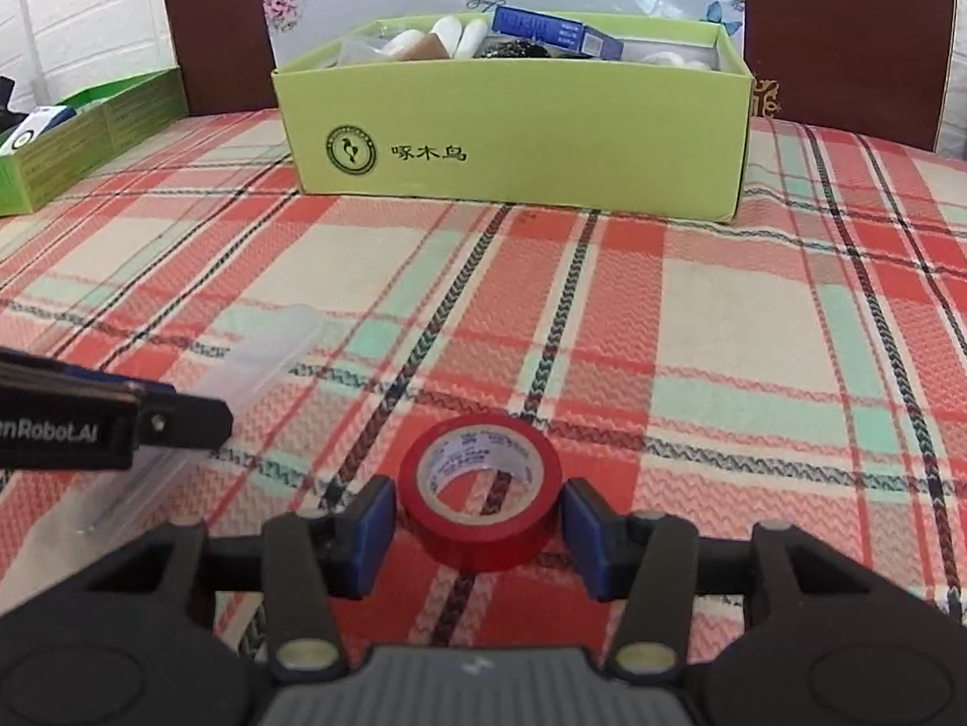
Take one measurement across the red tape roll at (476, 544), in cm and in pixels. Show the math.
Physical size ≈ 4.3 cm
Edges: (479, 413), (479, 572)
Size in the image = 572 - 413 = 159 px
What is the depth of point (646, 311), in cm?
24.2
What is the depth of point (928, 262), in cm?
25.9
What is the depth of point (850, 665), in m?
0.047
